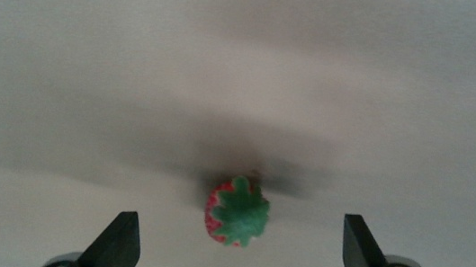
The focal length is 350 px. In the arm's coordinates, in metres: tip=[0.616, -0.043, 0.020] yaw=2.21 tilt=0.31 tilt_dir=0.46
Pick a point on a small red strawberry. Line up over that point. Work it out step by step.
Small red strawberry: pixel (236, 208)
Where the gripper would land: (244, 221)
Offset right in the picture ≈ -0.003 m
Offset up in the picture ≈ 0.009 m
Picture right, in the arm's axes = (cos(yaw), sin(yaw)) = (cos(2.21), sin(2.21)) = (-0.597, 0.803)
Picture up, in the arm's axes = (-sin(yaw), cos(yaw)) = (-0.803, -0.597)
Move = offset right × picture right + offset up × picture up = -0.003 × (-0.597, 0.803) + 0.009 × (-0.803, -0.597) = (-0.005, -0.008) m
New position = tip + move = (0.616, -0.043) + (-0.005, -0.008) = (0.611, -0.051) m
Distance to move = √((-0.005)² + (-0.008)²) = 0.009 m
Lined up to begin with (within 0.02 m)? 0.009 < 0.02, so yes
